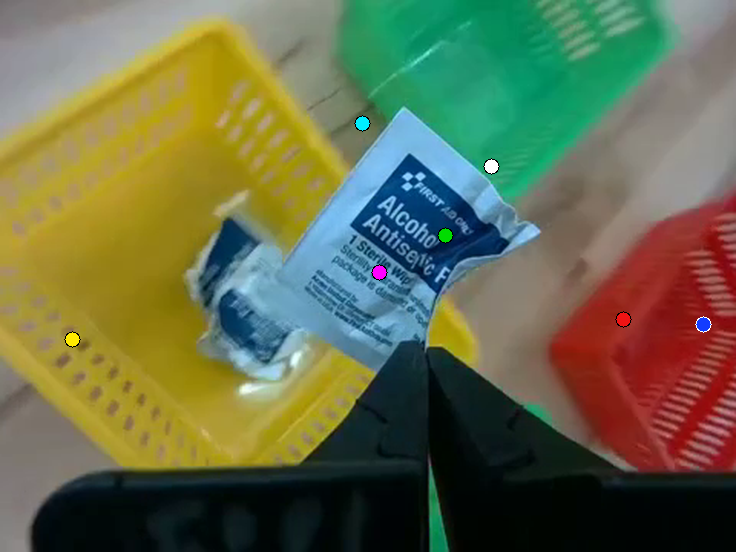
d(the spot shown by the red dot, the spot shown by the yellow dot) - 23.7 cm
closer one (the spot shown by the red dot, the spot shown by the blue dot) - The spot shown by the red dot
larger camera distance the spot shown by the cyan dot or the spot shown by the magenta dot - The spot shown by the cyan dot
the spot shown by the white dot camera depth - 24.4 cm
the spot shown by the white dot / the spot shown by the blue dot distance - 20.7 cm
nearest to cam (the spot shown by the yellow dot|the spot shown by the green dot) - The spot shown by the green dot
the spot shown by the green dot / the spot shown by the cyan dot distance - 15.0 cm
